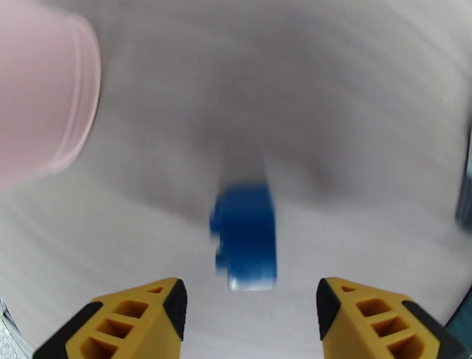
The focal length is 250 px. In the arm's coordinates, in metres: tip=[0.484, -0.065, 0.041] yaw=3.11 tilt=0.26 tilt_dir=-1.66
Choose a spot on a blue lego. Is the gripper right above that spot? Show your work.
Blue lego: at (246, 239)
Going straight down, the gripper lands at: (246, 259)
Gap right in the image ≈ -0.001 m
Gap up in the image ≈ 0.027 m
Image right, in the arm's axes = (cos(yaw), sin(yaw)) = (cos(3.11), sin(3.11)) = (-1.000, 0.032)
Image up, in the arm's axes = (-sin(yaw), cos(yaw)) = (-0.032, -1.000)
Move = gap right · image right + gap up · image up = -0.001 · (-1.000, 0.032) + 0.027 · (-0.032, -1.000) = (0.000, -0.027) m
New position = tip + move = (0.484, -0.065) + (0.000, -0.027) = (0.484, -0.092) m
Distance to move = √(0.000² + (-0.027)²) = 0.027 m
Lined up (within 0.02 m)? 0.027 ≥ 0.02, so no
